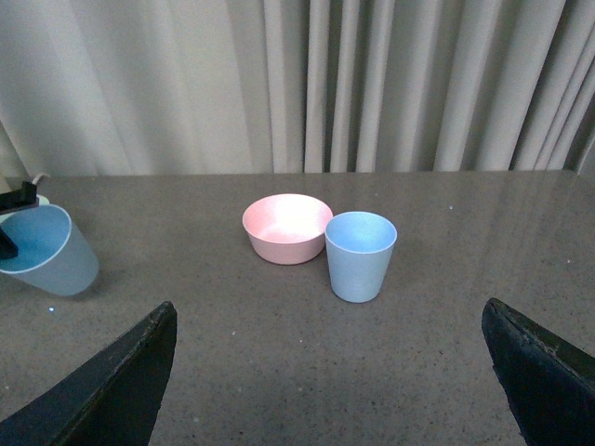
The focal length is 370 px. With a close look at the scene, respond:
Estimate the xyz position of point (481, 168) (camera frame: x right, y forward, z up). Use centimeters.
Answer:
(35.7, 71.7, 11.4)

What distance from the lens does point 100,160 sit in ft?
2.367

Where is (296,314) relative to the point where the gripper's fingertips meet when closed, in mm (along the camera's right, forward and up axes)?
(-10, 311, -75)

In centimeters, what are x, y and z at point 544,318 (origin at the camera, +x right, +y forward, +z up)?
(27.1, 40.2, -10.0)

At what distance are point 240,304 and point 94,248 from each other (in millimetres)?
248

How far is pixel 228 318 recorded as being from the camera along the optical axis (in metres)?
0.407

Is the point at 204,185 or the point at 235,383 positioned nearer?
the point at 235,383

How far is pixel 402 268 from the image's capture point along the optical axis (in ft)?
1.559

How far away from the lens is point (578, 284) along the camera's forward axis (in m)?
0.445

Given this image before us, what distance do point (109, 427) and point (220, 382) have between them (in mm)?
295

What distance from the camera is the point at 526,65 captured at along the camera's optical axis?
58.5 cm

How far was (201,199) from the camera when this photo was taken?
2.076 feet

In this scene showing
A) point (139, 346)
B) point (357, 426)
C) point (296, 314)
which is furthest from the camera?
point (296, 314)

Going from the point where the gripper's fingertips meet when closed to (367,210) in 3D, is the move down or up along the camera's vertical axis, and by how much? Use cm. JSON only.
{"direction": "up", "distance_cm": 4.9}

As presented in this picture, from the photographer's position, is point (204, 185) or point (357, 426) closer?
point (357, 426)

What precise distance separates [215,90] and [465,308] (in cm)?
51.2

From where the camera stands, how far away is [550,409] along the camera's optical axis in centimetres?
7.6

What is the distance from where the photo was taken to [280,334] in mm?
388

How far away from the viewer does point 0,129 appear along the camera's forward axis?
0.688 metres

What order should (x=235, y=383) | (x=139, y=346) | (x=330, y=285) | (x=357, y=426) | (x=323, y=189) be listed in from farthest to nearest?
(x=323, y=189) > (x=330, y=285) > (x=235, y=383) > (x=357, y=426) > (x=139, y=346)

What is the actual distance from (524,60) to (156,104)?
0.620m

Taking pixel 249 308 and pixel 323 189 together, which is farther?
pixel 323 189

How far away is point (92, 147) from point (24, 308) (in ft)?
1.257

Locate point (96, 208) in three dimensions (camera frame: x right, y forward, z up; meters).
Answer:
(-0.336, 0.614, 0.031)

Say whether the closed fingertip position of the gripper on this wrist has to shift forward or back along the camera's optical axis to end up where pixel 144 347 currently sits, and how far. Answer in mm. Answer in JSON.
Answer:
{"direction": "back", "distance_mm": 20}

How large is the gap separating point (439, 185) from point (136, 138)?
22.36 inches

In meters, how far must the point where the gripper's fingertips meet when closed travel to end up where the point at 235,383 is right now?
0.278
